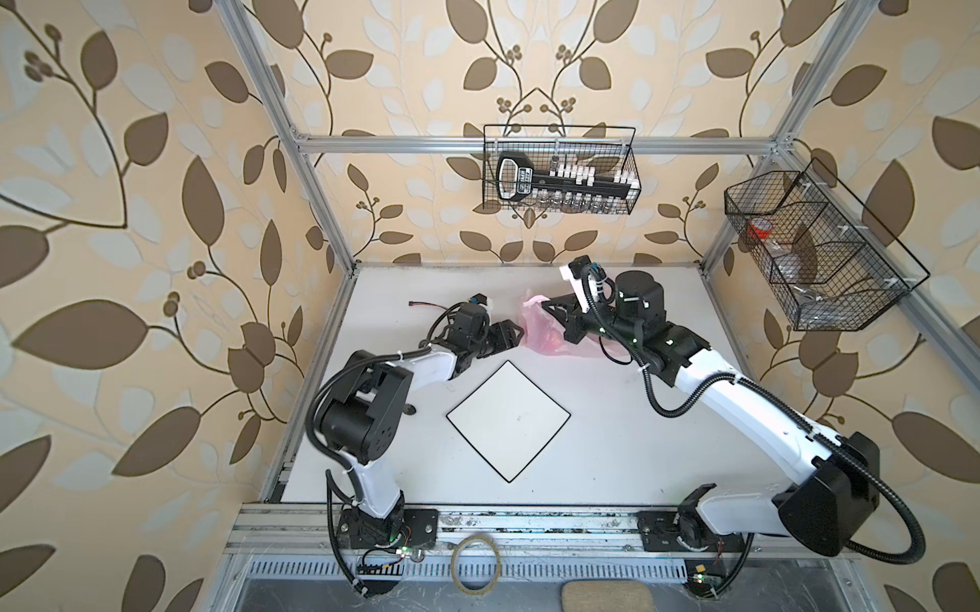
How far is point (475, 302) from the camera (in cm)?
89.0
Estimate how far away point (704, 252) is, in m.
1.223
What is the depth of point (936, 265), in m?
0.600
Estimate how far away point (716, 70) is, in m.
0.820
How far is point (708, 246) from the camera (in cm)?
119.1
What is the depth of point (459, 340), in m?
0.766
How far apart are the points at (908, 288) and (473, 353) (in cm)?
74.3
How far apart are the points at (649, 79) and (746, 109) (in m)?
0.257
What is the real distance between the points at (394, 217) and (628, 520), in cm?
98.8
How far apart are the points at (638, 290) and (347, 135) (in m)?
0.815
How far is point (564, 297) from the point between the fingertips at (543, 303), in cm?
5.3
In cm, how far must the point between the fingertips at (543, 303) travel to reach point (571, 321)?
10.7
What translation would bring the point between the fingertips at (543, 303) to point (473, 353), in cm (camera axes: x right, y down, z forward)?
-13.9, 10.1, 2.4
